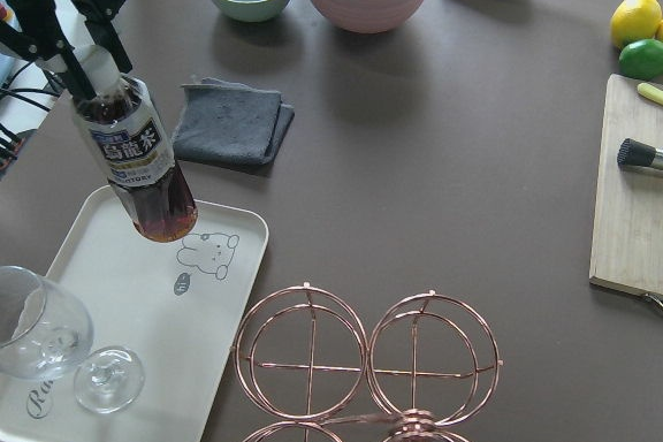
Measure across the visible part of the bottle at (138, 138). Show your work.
Actual span ~ 5.9 cm
Edge pixels: (95, 158), (163, 128)
Span in the image = sqrt((163 - 95)**2 + (158 - 128)**2) = 74 px
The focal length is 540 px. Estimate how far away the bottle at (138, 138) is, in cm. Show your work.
Depth = focal length * actual span / span in the image = 540 * 5.9 / 74 = 43.1 cm
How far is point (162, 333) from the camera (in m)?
0.574
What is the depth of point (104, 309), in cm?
58.2
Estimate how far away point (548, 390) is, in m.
0.565
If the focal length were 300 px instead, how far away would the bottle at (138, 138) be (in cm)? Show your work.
Depth = focal length * actual span / span in the image = 300 * 5.9 / 74 = 23.9 cm
